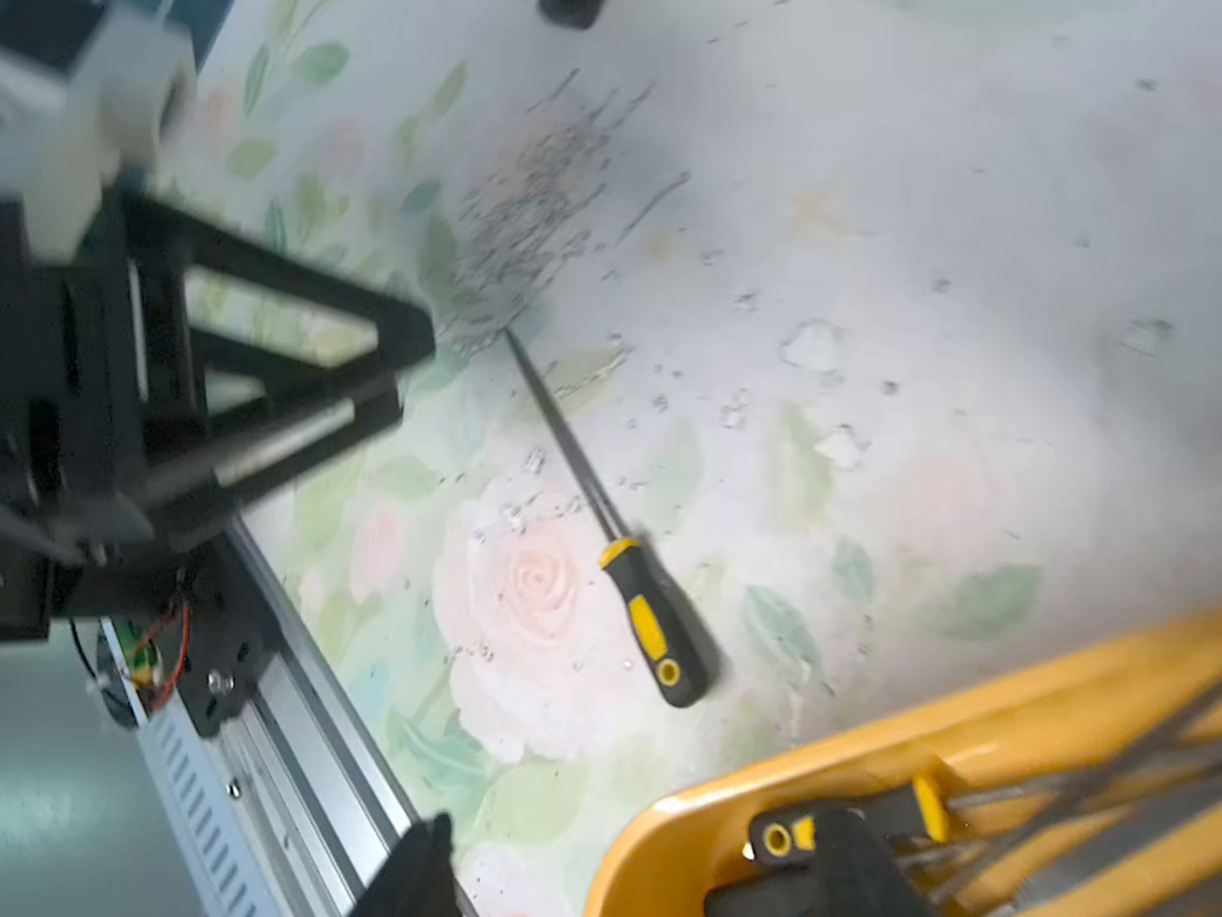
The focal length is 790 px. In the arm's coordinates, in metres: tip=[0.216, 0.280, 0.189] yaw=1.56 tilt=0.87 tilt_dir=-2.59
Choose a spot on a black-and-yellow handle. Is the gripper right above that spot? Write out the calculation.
Black-and-yellow handle: at (652, 596)
Going straight down, the gripper lands at: (930, 697)
Gap right in the picture ≈ -0.093 m
Gap up in the picture ≈ 0.028 m
Picture right, in the arm's axes = (cos(yaw), sin(yaw)) = (cos(1.56), sin(1.56)) = (0.011, 1.000)
Picture up, in the arm's axes = (-sin(yaw), cos(yaw)) = (-1.000, 0.011)
Move = gap right × picture right + gap up × picture up = -0.093 × (0.011, 1.000) + 0.028 × (-1.000, 0.011) = (-0.029, -0.093) m
Target = tip + move = (0.216, 0.280) + (-0.029, -0.093) = (0.187, 0.187) m
Length of the move = √((-0.029)² + (-0.093)²) = 0.097 m
Lined up (within 0.02 m)? 0.097 ≥ 0.02, so no
